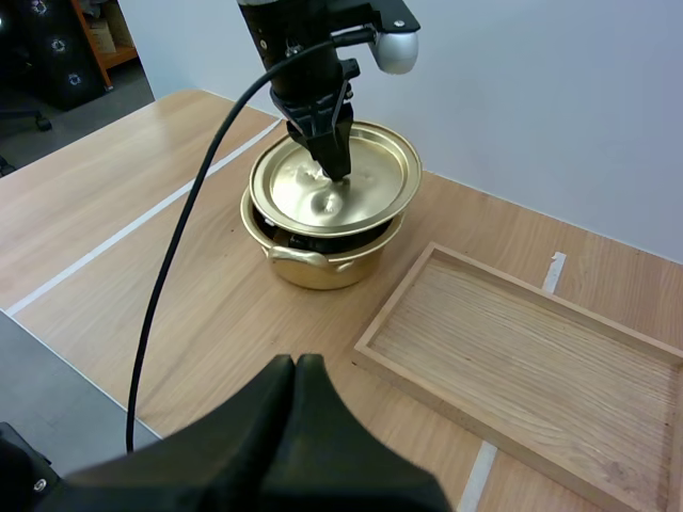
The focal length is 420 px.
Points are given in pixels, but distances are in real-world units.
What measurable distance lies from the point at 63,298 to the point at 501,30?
1.711 feet

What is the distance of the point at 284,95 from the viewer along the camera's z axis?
0.32 metres

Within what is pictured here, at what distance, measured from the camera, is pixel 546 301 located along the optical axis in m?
0.40

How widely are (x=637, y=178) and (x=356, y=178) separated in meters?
0.30

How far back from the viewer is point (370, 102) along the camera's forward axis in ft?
1.82

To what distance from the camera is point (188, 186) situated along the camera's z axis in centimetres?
54.4

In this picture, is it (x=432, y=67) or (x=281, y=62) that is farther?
(x=432, y=67)

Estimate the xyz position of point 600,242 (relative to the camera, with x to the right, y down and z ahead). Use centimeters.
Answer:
(30.5, -2.1, 48.9)

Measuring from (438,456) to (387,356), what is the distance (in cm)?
9.0

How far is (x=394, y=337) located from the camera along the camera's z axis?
386mm

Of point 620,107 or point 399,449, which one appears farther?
point 620,107

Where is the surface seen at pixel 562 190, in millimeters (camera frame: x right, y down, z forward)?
(261, -83, 490)

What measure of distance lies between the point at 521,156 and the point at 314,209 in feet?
0.90

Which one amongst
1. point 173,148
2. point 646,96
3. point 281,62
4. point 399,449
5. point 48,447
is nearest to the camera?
point 281,62

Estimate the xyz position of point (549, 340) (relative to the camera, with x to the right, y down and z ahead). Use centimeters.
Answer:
(19.2, 7.6, 38.6)

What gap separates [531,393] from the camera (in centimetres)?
35.1

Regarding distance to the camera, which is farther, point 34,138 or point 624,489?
point 34,138

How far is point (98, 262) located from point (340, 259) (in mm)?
279

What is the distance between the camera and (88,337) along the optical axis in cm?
38.8

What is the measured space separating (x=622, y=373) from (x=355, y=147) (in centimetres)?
33.3

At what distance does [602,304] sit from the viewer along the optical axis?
426mm

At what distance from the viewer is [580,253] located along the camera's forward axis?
47.6cm

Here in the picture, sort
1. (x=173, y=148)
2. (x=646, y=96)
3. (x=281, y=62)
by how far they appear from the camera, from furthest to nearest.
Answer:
(x=173, y=148) > (x=646, y=96) > (x=281, y=62)
